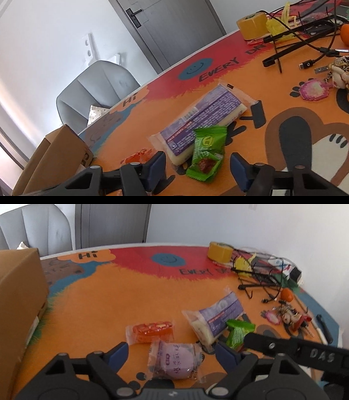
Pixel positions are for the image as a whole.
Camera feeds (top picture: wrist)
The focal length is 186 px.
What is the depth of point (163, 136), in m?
0.229
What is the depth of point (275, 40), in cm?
34.9
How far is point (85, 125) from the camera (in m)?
0.842
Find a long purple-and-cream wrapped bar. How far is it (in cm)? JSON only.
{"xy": [204, 116], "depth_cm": 22.6}
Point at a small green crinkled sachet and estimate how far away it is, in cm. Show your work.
Location: (208, 152)
Edges: (201, 181), (213, 125)
Span in the image = √((213 - 201)² + (181 - 125)²) = 57 px
Real span ≈ 6.1 cm
Distance from the camera = focal length × real span / span in the image = 186 × 6.1 / 57 = 19.9 cm
